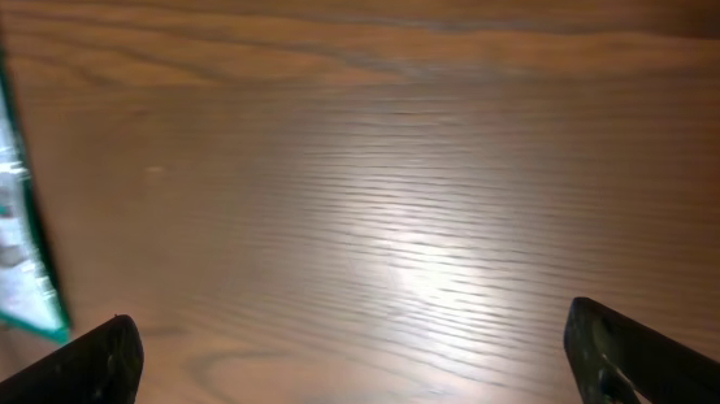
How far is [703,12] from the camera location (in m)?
0.152

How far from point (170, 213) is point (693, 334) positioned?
0.947 feet

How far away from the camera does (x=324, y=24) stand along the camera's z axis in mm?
194

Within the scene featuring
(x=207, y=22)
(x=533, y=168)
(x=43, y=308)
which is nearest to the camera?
(x=533, y=168)

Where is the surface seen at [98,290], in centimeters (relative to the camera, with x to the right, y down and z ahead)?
(-21.0, 7.1, 32.9)

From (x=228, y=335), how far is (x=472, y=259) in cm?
18.4

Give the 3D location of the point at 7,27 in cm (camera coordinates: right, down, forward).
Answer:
(-22.7, -11.2, 25.6)

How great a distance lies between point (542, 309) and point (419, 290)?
62mm

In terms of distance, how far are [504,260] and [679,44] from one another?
0.367ft

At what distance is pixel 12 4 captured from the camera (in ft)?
0.813

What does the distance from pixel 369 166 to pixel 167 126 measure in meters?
0.127

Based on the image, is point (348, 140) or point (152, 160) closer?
point (348, 140)

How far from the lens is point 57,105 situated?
267mm

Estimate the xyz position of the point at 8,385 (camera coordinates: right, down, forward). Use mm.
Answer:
(-51, 27, 60)

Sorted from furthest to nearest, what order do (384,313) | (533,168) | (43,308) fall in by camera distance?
1. (43,308)
2. (384,313)
3. (533,168)

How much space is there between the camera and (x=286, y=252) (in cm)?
25.2

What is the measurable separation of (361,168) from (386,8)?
0.250ft

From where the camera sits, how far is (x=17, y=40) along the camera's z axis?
257 millimetres

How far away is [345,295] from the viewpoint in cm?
25.1

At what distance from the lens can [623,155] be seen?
17.7 cm

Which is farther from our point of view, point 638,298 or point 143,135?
point 143,135

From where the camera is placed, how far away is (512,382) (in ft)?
0.778

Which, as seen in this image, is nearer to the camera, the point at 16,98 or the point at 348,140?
the point at 348,140
